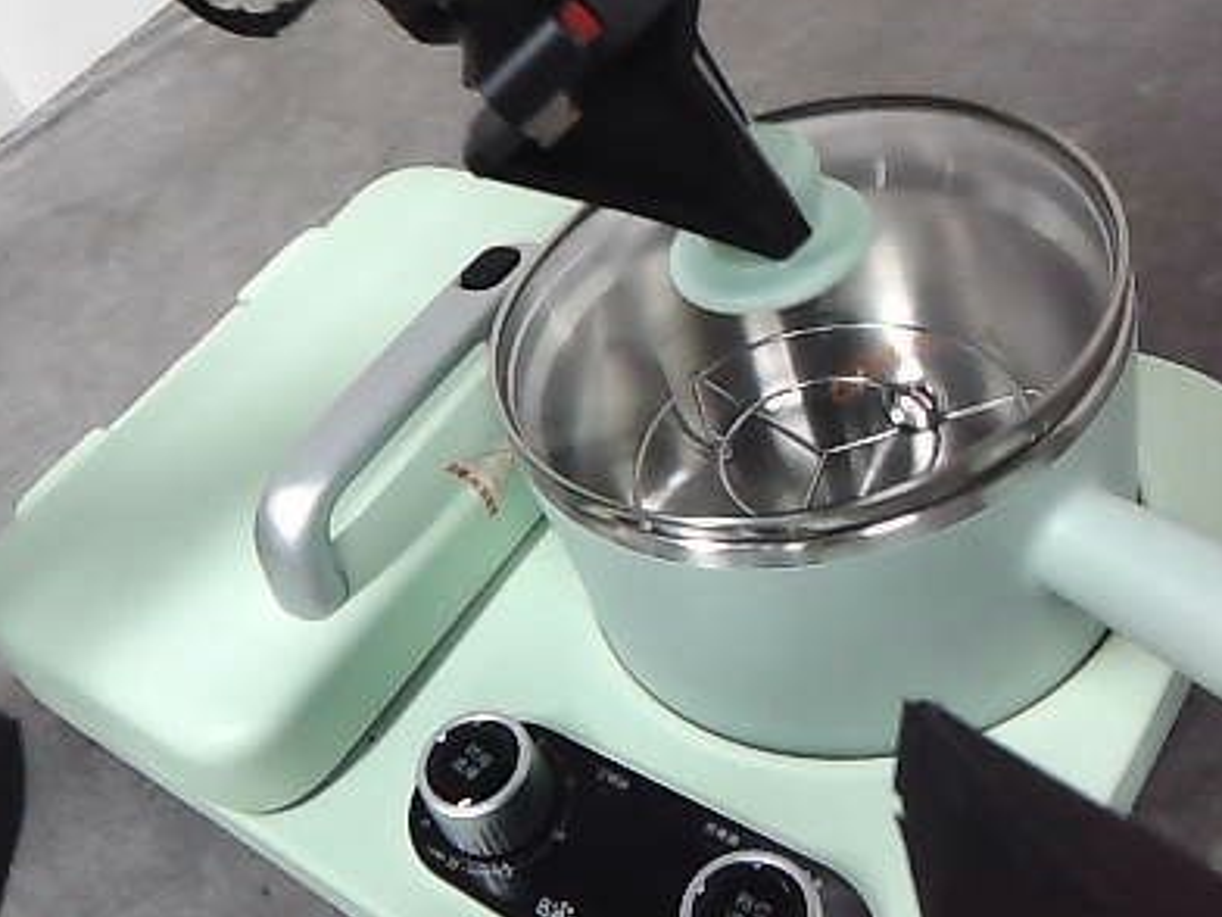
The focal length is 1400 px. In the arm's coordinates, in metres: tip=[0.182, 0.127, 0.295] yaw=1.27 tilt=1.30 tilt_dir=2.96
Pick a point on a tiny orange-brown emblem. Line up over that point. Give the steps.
Tiny orange-brown emblem: at (478, 488)
Where the gripper would land: below the picture
Offset right in the picture ≈ -0.062 m
Offset up in the picture ≈ 0.249 m
Picture right, in the arm's axes = (cos(yaw), sin(yaw)) = (cos(1.27), sin(1.27)) = (0.296, 0.955)
Picture up, in the arm's axes = (-sin(yaw), cos(yaw)) = (-0.955, 0.296)
Move = offset right × picture right + offset up × picture up = -0.062 × (0.296, 0.955) + 0.249 × (-0.955, 0.296) = (-0.256, 0.014) m
Goal = tip + move = (0.182, 0.127) + (-0.256, 0.014) = (-0.074, 0.141) m
Distance to move = √((-0.256)² + 0.014²) = 0.256 m
Lined up already (within 0.02 m)? 0.256 ≥ 0.02, so no
